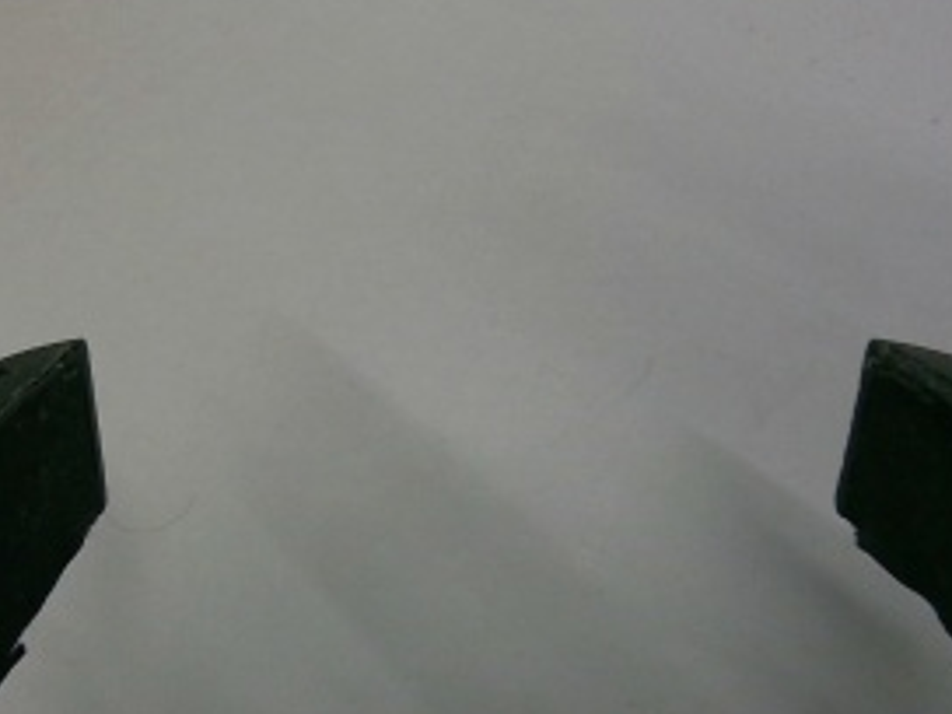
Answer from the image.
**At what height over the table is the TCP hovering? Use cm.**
1.9 centimetres

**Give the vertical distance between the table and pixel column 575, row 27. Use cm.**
0.0 centimetres

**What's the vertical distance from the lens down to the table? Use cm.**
11.8 centimetres

